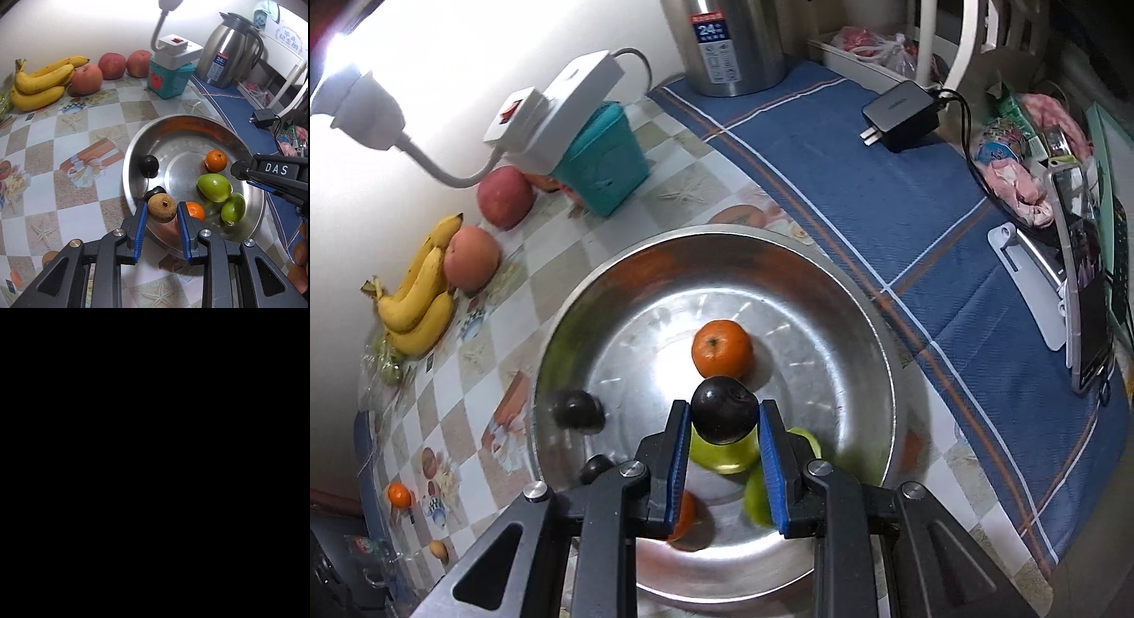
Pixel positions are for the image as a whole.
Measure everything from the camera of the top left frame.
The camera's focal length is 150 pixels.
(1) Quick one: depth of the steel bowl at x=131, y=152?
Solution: ~18.9 cm
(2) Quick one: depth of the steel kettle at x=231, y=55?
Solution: ~31.3 cm
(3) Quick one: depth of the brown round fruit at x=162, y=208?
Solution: ~10.9 cm
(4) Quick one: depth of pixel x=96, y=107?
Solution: ~26.4 cm
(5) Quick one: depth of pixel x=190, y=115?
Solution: ~24.4 cm
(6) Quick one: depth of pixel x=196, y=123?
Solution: ~25.1 cm
